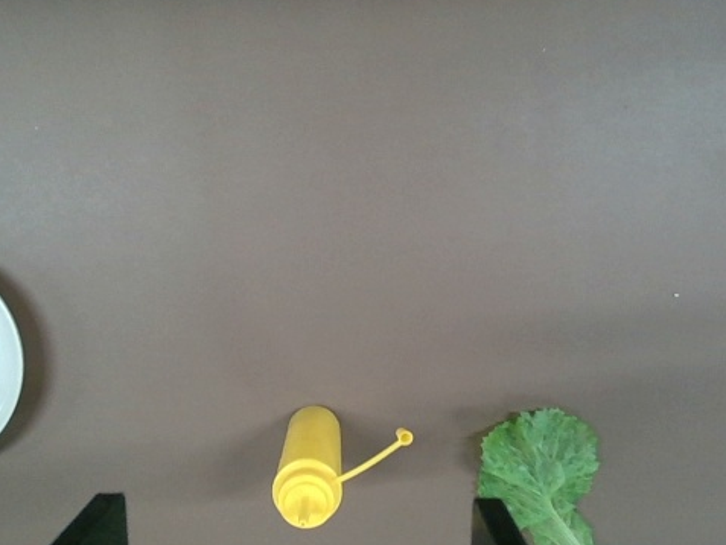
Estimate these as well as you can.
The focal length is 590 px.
Query: Give the depth of the spot at pixel 46,434 relative to the camera. (Unit: centimetres) A rough figure will do.
Result: 52 centimeters
Query: How long would a straight line from the spot at pixel 524,445 to the spot at pixel 139,280 be, in centimetres? A rough figure will do.
Result: 37 centimeters
Query: Looking at this photo, what's the depth of the spot at pixel 524,445, in centimetres? A rough figure will do.
Result: 53 centimeters
Query: What distance separates the spot at pixel 139,280 from the camera, in centimetres? A rough figure will do.
Result: 51 centimeters
Query: How far off is the spot at pixel 716,497 from whoever took this picture, in centimetres? A rough figure will do.
Result: 56 centimeters
Query: If I drew a straight line from the spot at pixel 12,356 to the spot at pixel 706,314, how long would it be, in centimetres? A rough figure will do.
Result: 62 centimeters
Query: The spot at pixel 12,356 — depth, in centimetres? A rough figure will do.
Result: 50 centimeters
